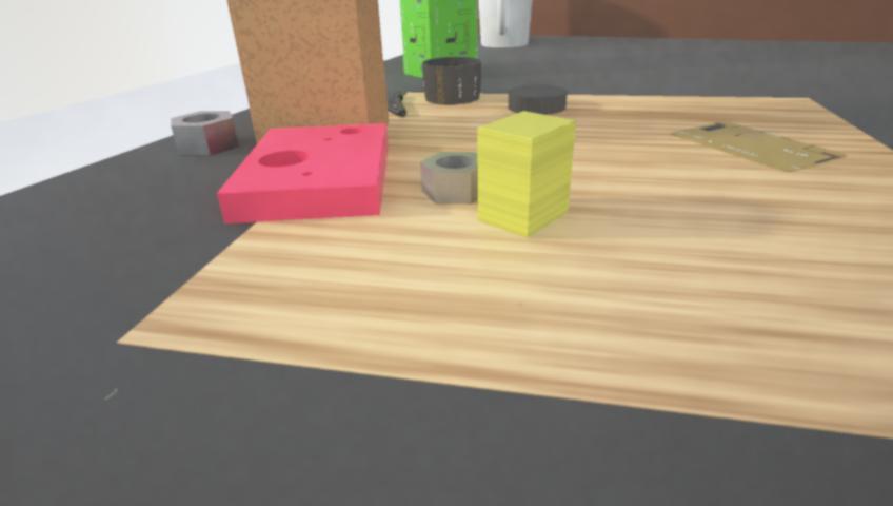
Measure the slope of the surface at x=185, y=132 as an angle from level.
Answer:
Roughly 90°.
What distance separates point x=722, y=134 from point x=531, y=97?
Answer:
Roughly 14 cm.
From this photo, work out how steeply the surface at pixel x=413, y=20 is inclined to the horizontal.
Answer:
Roughly 90°.
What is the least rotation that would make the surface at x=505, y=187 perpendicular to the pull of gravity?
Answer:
Roughly 90°.
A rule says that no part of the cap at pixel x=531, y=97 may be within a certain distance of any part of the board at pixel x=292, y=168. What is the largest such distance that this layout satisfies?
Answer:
Roughly 12 cm.
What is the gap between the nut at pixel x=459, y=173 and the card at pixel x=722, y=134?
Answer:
Roughly 15 cm.
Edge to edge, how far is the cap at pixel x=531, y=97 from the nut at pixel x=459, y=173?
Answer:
Roughly 14 cm.
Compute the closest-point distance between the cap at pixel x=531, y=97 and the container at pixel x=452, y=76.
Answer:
Roughly 3 cm.
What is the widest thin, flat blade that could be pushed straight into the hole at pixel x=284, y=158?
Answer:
Roughly 3 cm.
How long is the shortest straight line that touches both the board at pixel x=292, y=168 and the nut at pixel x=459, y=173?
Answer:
Roughly 2 cm.
